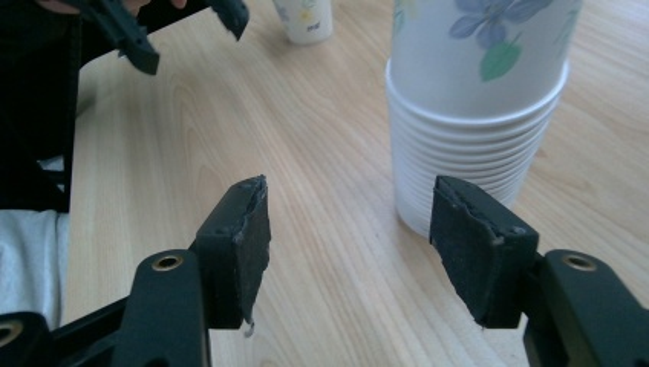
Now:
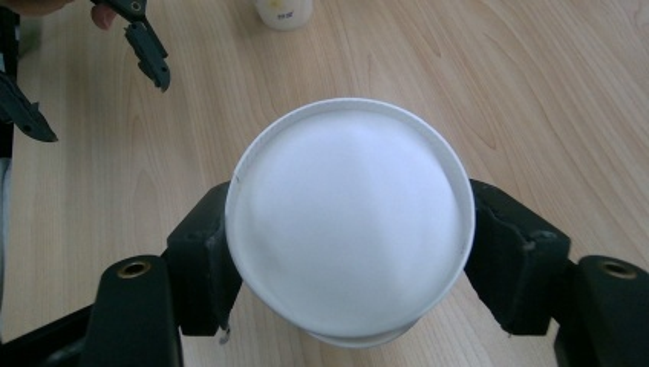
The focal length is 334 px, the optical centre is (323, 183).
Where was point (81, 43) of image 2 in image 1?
[132, 93]
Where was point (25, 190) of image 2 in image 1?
[85, 210]
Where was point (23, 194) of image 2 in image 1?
[83, 214]
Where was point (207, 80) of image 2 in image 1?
[252, 89]
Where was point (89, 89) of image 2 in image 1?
[142, 121]
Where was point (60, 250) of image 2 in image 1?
[124, 252]
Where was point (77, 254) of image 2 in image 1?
[143, 251]
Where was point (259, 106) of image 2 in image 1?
[305, 95]
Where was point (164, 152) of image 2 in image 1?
[221, 147]
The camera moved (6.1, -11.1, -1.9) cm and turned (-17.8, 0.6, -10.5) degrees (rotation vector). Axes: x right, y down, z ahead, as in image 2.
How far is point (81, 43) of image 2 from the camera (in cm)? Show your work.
Match in image 1: (132, 93)
Lens distortion: small
With the camera's turn undone = (132, 93) rotated by (17.8, -0.6, 10.5) degrees = (128, -76)
Disparity in y = -76 - 43 = -119 px
Pixels from centre = -76 - 183 = -259 px
Depth = (focal length * move down - pixels from centre * move ahead) / disparity = (334 * (-11.1) - (-259) * (-1.9)) / (-119) = (-3707.4 - 492.1) / (-119) = -4199.5 / (-119) = 35.3 cm
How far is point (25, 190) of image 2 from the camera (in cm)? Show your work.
Match in image 1: (85, 210)
Lens distortion: small
With the camera's turn undone = (85, 210) rotated by (17.8, -0.6, 10.5) degrees = (78, 58)
Disparity in y = 58 - 190 = -132 px
Pixels from centre = 58 - 183 = -125 px
Depth = (focal length * move down - pixels from centre * move ahead) / disparity = (334 * (-11.1) - (-125) * (-1.9)) / (-132) = (-3707.4 - 237.5) / (-132) = -3944.9 / (-132) = 29.9 cm
